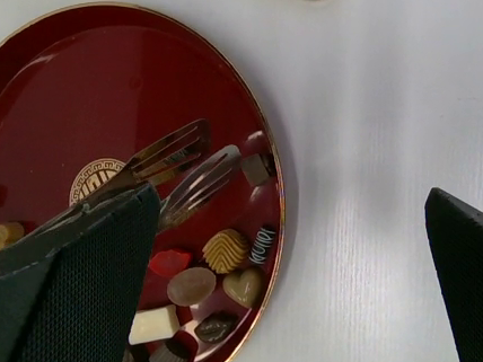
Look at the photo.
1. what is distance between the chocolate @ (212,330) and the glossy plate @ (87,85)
214 mm
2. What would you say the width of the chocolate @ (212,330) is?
19 mm
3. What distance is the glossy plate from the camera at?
353 mm
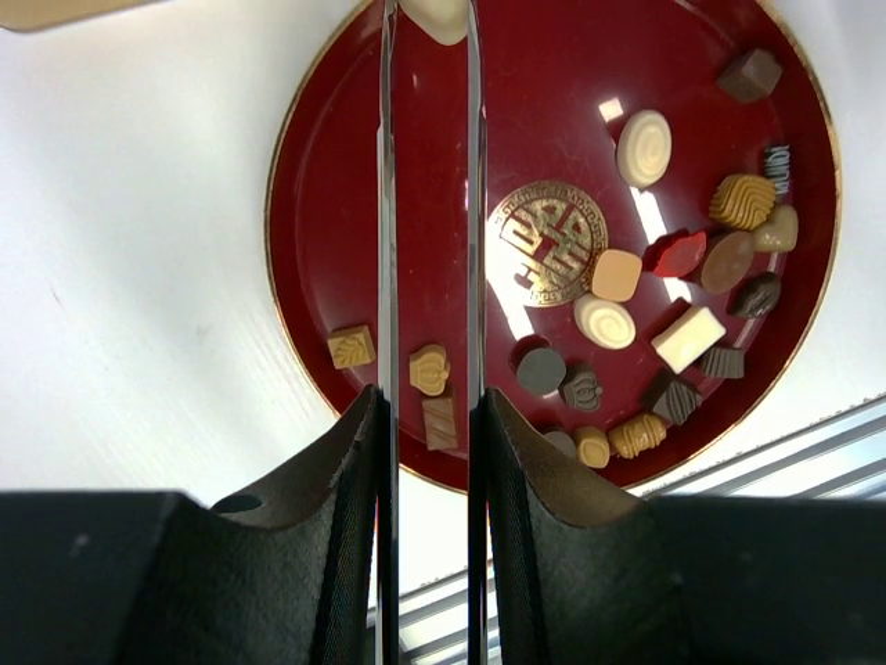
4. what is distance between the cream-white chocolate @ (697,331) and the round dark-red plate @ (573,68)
157 mm
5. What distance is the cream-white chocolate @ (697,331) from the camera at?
304 mm
